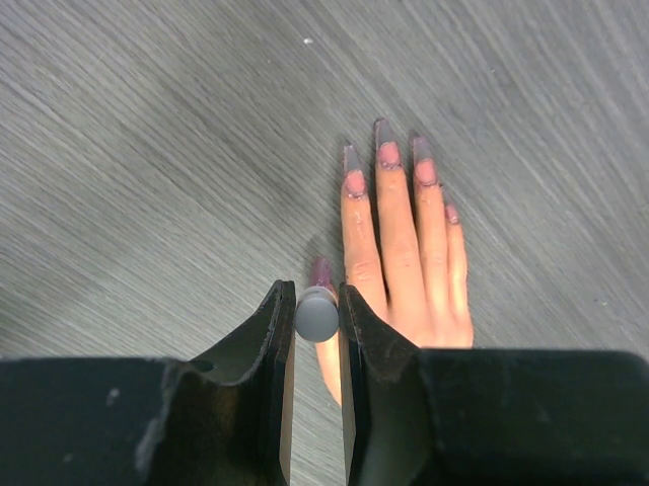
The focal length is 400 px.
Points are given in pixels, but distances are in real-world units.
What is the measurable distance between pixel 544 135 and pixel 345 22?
116 millimetres

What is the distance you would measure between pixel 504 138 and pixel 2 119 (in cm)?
22.7

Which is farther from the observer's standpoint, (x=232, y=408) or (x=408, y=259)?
(x=408, y=259)

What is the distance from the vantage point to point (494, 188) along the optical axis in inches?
8.25

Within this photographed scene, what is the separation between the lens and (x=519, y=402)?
31 mm

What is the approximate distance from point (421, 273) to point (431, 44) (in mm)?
107

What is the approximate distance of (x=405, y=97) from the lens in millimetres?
185

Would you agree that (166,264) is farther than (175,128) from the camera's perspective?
Yes

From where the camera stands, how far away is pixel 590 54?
191 mm

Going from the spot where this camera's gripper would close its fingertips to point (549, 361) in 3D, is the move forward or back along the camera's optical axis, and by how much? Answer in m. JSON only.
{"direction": "back", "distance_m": 0.116}

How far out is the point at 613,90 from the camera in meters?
0.20

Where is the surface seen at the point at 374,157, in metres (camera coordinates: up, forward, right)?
(0.043, 0.193, 0.024)

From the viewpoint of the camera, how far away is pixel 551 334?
0.834ft

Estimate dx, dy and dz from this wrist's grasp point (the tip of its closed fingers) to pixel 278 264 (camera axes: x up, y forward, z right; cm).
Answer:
(0.8, 5.7, -2.1)

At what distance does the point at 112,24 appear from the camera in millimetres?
156

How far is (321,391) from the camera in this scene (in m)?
0.24

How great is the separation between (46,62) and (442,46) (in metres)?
0.17

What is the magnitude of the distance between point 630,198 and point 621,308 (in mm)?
76

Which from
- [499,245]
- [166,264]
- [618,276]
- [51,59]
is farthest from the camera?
[618,276]

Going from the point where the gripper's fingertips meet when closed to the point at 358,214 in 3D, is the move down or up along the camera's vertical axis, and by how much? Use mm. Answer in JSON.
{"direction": "up", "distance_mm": 32}

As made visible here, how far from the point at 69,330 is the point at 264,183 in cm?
12.5

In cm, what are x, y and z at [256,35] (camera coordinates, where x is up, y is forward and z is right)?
(8.8, 16.6, -2.9)

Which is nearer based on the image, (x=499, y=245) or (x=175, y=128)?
(x=175, y=128)

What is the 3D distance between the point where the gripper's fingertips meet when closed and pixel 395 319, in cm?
6.5

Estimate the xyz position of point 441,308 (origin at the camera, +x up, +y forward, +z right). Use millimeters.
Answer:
(-32, 204, 60)

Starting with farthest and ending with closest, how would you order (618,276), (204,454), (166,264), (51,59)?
(618,276), (166,264), (51,59), (204,454)

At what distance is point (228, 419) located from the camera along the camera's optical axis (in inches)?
1.36
